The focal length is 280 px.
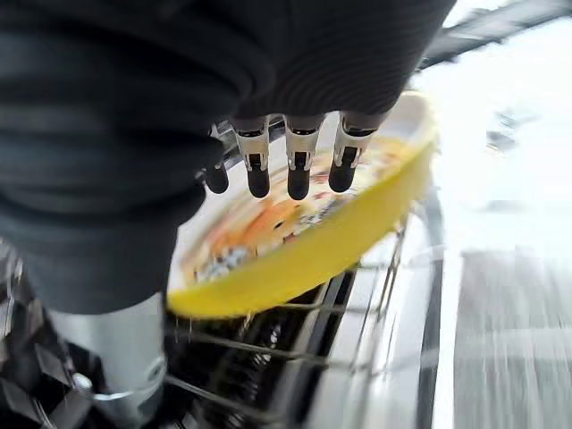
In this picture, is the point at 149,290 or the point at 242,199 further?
the point at 242,199

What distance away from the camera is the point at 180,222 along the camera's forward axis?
2.88 inches

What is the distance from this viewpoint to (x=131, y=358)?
98mm

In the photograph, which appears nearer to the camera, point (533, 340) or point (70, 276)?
point (70, 276)

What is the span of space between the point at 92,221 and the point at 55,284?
1.02 inches

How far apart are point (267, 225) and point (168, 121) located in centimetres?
16.4

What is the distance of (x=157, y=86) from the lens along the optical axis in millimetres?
49

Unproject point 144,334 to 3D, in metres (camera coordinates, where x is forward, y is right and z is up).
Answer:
(0.096, -0.043, -0.036)

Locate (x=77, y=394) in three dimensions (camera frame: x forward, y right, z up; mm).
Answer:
(141, -98, -83)

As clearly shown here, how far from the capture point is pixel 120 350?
94 mm

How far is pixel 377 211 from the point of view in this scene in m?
0.137

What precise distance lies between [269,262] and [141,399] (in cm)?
7.4

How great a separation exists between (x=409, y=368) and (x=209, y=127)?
0.709 feet

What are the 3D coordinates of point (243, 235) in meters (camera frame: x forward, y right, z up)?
(0.216, -0.022, -0.005)

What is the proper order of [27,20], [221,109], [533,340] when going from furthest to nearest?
[533,340], [221,109], [27,20]

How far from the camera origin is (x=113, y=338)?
0.090m

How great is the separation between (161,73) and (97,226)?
1.39 inches

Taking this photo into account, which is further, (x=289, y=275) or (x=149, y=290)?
(x=289, y=275)

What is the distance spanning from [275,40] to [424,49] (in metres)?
0.037

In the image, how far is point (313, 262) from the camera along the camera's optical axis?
13.4cm

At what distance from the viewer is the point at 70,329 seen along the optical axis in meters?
0.084

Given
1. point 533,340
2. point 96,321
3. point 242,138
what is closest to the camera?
point 96,321

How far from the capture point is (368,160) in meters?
0.214
